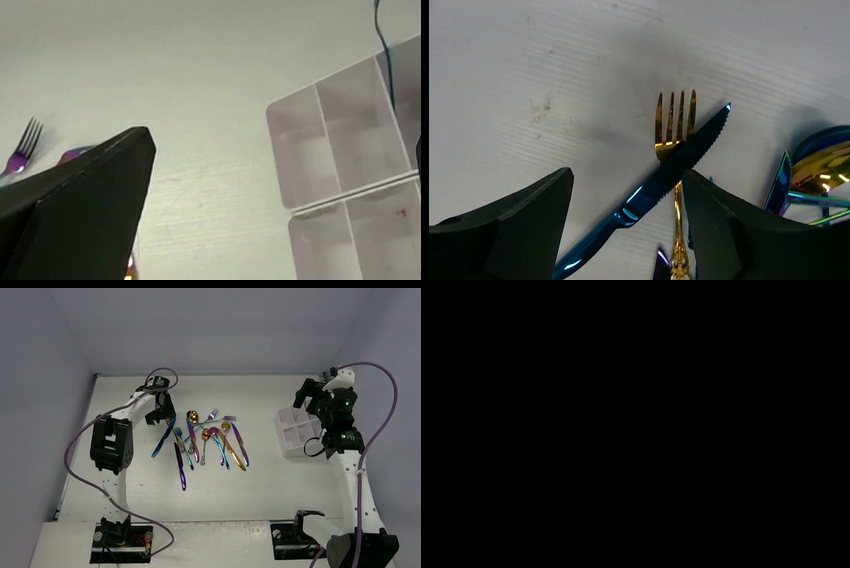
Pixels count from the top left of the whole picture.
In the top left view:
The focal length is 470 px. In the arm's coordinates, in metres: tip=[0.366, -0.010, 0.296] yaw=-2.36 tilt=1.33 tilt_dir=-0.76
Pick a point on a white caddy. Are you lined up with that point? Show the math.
White caddy: at (412, 263)
Going straight down, the gripper lands at: (336, 246)
Offset right in the image ≈ 0.062 m
Offset up in the image ≈ -0.014 m
Image right, in the arm's axes = (cos(yaw), sin(yaw)) = (cos(-2.36), sin(-2.36)) = (-0.710, -0.704)
Image up, in the arm's axes = (-sin(yaw), cos(yaw)) = (0.704, -0.710)
Move = offset right × image right + offset up × image up = 0.062 × (-0.710, -0.704) + (-0.014) × (0.704, -0.710) = (-0.054, -0.034) m
Target = tip + move = (0.366, -0.010) + (-0.054, -0.034) = (0.312, -0.044) m
Length of the move = √((-0.054)² + (-0.034)²) = 0.064 m
Lined up (within 0.02 m)? 0.064 ≥ 0.02, so no
